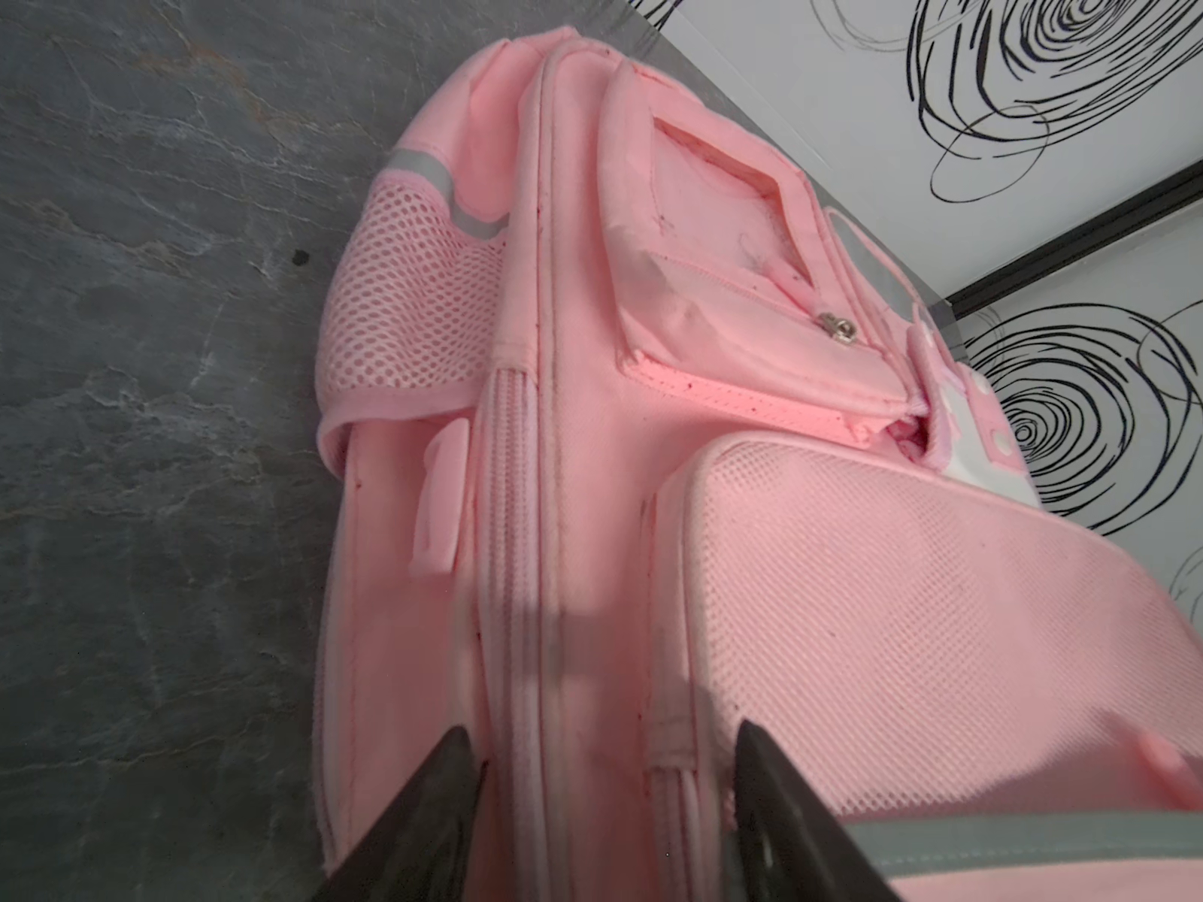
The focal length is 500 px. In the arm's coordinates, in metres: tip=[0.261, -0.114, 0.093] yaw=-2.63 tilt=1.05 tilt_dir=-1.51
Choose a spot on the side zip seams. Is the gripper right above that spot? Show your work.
Side zip seams: at (515, 702)
Where the gripper would land: (589, 749)
Gap right in the image ≈ -0.014 m
Gap up in the image ≈ 0.008 m
Image right, in the arm's axes = (cos(yaw), sin(yaw)) = (cos(-2.63), sin(-2.63)) = (-0.872, -0.490)
Image up, in the arm's axes = (-sin(yaw), cos(yaw)) = (0.490, -0.872)
Move = gap right * image right + gap up * image up = -0.014 * (-0.872, -0.490) + 0.008 * (0.490, -0.872) = (0.016, 0.000) m
Target = tip + move = (0.261, -0.114) + (0.016, 0.000) = (0.277, -0.114) m
Length of the move = sqrt(0.016^2 + 0.000^2) = 0.016 m
Lined up (within 0.02 m)? 0.016 < 0.02, so yes
